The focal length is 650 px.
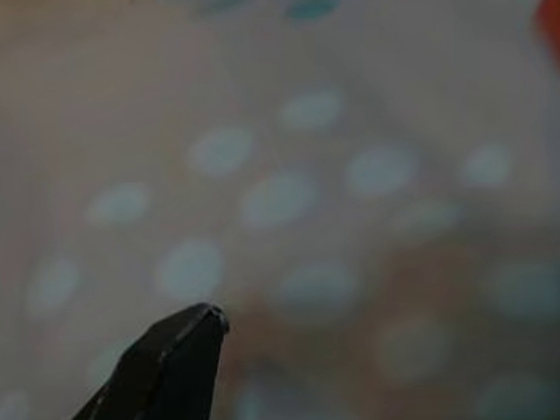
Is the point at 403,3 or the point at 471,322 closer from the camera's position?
the point at 471,322

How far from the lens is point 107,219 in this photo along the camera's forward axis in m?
0.155

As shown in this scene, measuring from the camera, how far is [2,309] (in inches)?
5.91

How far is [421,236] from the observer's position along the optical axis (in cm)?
12.8

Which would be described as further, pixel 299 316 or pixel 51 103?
pixel 51 103

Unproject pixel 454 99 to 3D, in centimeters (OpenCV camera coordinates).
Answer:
(4.1, -2.6, 15.1)

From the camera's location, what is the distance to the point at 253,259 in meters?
0.137

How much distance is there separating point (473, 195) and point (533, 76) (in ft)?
0.126

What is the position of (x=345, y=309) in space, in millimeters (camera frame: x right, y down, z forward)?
(12, 19, 124)

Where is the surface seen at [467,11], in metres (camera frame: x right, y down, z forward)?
(0.050, -0.053, 0.172)

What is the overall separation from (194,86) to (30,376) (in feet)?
0.271

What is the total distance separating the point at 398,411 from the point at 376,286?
25mm

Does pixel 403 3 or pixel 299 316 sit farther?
pixel 403 3

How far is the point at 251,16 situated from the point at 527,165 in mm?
99

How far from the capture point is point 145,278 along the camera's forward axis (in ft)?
0.466

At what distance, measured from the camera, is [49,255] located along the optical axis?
15.3cm

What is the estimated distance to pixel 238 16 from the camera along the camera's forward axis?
0.646 feet

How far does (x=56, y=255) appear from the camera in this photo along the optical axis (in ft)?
0.499

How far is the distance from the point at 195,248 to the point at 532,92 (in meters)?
0.084

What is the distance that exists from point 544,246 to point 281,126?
0.069 m

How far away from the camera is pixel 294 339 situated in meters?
0.123
